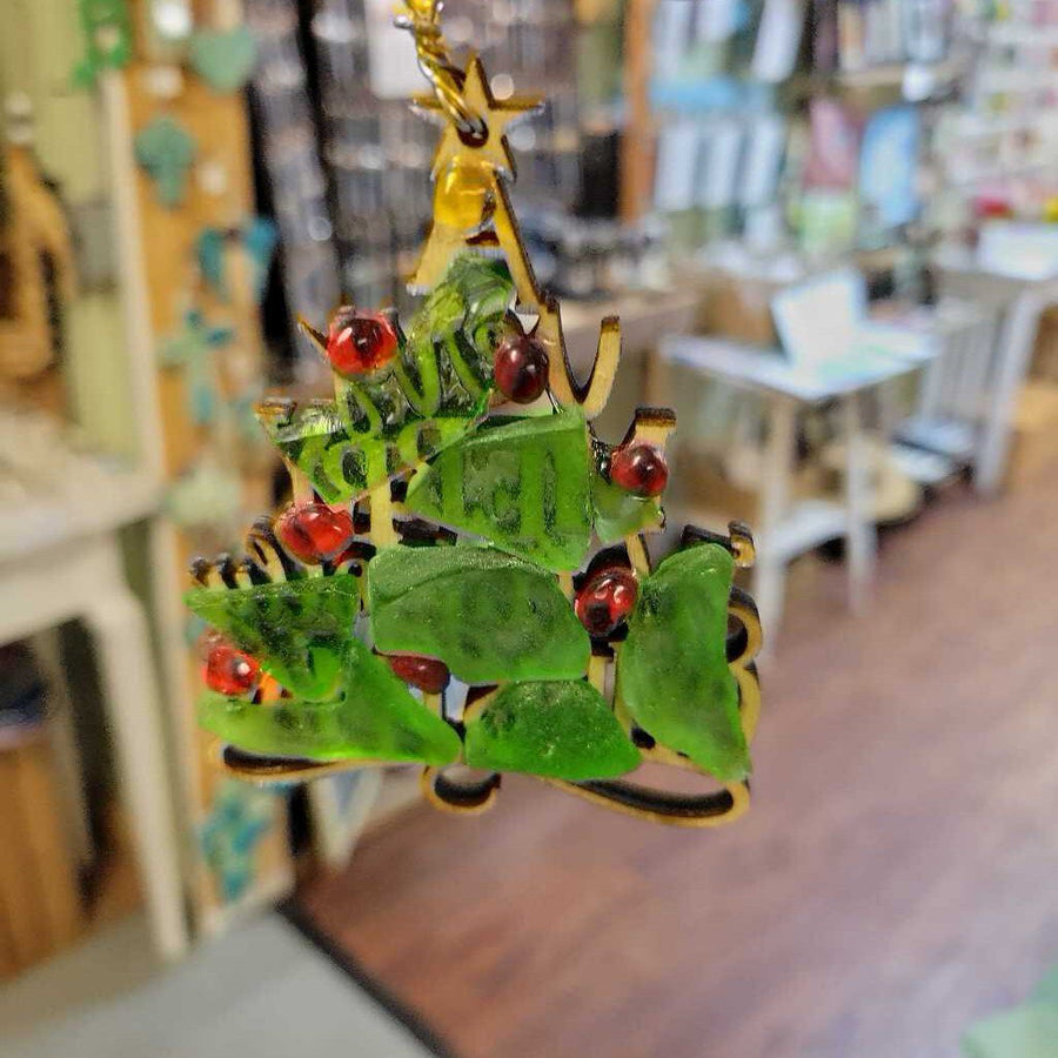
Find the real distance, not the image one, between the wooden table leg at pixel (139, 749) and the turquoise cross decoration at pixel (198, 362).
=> 0.61 metres
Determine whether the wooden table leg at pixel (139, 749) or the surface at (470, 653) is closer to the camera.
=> the surface at (470, 653)
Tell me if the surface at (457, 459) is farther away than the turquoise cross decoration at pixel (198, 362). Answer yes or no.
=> no
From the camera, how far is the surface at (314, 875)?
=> 2.90 metres
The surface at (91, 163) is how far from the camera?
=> 2.29 metres
